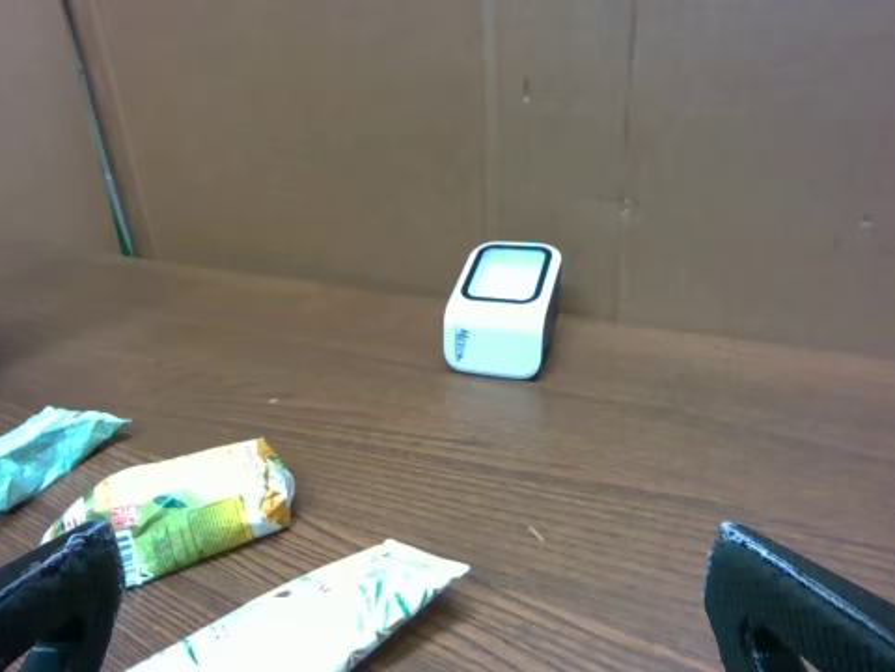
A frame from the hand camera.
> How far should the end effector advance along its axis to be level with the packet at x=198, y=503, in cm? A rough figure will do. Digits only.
20
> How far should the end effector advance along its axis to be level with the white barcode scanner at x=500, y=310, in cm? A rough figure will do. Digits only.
41
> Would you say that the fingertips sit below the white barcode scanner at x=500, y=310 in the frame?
yes
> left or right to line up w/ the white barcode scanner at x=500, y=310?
right
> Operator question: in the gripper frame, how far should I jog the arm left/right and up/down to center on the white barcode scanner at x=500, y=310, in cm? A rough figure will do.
7 to the right; 13 down
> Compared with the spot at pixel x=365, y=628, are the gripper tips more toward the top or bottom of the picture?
top
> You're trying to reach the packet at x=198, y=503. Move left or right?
left
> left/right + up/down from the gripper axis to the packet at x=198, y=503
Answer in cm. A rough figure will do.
12 to the left; 16 down
